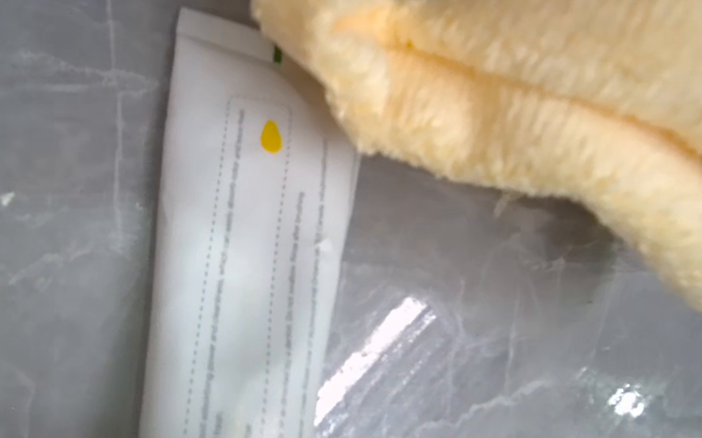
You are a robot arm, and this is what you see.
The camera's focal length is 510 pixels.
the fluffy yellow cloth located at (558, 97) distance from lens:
10.3 cm
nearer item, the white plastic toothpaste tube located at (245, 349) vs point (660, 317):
the white plastic toothpaste tube located at (245, 349)
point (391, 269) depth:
13.3 cm
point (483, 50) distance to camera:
10.0 cm
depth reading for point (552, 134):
10.4 cm
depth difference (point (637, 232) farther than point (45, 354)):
2.5 cm
